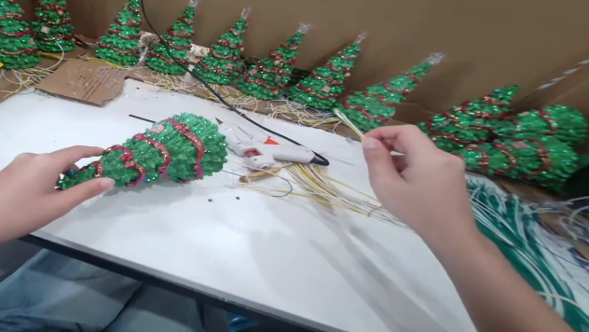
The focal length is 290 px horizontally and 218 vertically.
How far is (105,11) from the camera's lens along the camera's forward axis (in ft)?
1.647

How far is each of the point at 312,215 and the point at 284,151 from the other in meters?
0.118

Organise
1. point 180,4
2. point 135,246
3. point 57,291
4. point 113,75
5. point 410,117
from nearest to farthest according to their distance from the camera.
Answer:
point 135,246, point 57,291, point 113,75, point 180,4, point 410,117

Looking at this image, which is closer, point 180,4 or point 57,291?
point 57,291

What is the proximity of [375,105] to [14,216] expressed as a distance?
2.062 feet

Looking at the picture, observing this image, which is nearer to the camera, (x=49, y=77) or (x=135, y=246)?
(x=135, y=246)

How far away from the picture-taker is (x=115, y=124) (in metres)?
0.363

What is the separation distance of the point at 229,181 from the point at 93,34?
0.573 metres

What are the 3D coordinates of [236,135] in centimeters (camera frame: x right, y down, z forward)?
(-7.4, -5.7, 44.1)

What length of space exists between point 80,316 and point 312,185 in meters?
0.373

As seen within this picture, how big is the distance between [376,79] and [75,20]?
2.241ft

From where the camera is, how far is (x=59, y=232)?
0.216 meters

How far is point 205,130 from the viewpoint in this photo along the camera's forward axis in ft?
0.968

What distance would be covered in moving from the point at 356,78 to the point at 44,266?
2.396 ft

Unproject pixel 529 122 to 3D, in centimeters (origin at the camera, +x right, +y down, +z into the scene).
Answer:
(38.7, -12.1, 79.7)

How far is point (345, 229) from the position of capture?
42.3 cm

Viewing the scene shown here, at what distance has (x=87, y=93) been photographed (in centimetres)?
36.6

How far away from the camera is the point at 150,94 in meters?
0.464

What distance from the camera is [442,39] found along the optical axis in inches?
29.69

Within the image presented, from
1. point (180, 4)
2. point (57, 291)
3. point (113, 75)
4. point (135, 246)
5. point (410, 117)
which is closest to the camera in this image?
point (135, 246)

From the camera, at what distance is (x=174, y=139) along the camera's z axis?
0.271 metres

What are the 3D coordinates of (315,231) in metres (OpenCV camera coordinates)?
(0.016, 0.093, 0.390)

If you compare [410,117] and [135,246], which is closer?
[135,246]
